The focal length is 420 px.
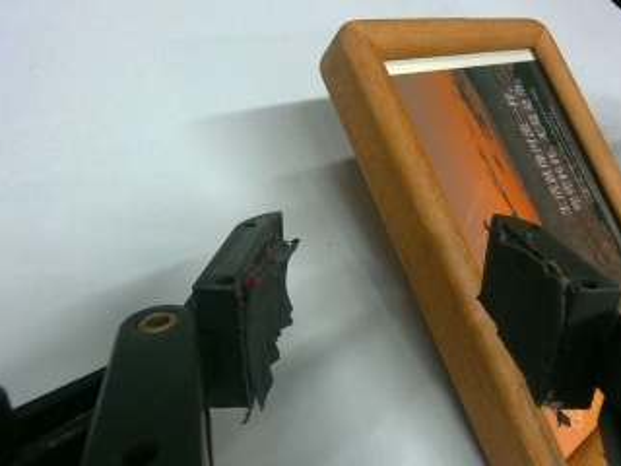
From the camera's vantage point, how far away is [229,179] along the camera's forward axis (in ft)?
0.56

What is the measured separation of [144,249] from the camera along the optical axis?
14.5 centimetres

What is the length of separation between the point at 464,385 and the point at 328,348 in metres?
0.05

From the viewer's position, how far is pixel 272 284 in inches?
3.43

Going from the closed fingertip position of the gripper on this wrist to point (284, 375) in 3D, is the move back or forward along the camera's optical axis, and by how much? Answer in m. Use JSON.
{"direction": "forward", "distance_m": 0.025}

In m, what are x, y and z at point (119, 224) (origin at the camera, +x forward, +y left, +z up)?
(0.148, 0.064, 0.003)

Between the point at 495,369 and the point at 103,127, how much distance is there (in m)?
0.16

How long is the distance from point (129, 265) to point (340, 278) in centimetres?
7.3

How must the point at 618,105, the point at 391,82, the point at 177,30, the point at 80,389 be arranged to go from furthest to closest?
1. the point at 618,105
2. the point at 177,30
3. the point at 391,82
4. the point at 80,389

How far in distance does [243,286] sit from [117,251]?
0.08 metres

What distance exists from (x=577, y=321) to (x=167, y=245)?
12.4cm

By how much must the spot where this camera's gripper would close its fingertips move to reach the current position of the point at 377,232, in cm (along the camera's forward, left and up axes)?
(6.6, -0.9, 0.2)

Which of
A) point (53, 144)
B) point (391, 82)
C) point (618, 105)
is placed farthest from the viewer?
point (618, 105)

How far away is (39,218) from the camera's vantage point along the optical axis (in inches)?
5.58

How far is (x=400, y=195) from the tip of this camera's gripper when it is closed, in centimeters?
2.6

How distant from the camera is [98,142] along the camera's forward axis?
0.532 ft

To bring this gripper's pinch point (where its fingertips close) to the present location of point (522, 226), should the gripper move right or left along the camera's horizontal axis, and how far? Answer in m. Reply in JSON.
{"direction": "right", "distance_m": 0.026}

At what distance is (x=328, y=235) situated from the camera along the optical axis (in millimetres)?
168

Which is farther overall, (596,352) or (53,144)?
(53,144)

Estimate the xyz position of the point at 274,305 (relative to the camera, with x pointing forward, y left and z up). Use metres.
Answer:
(0.089, 0.007, -0.015)

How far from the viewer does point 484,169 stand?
0.491 ft

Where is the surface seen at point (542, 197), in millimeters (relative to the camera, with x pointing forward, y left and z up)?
(158, -92, 14)

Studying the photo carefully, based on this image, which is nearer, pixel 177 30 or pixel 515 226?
pixel 515 226

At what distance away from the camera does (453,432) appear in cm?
14.0

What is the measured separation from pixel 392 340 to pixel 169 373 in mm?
107

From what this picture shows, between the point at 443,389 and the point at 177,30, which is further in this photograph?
the point at 177,30

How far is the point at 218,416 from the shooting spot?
12.5cm
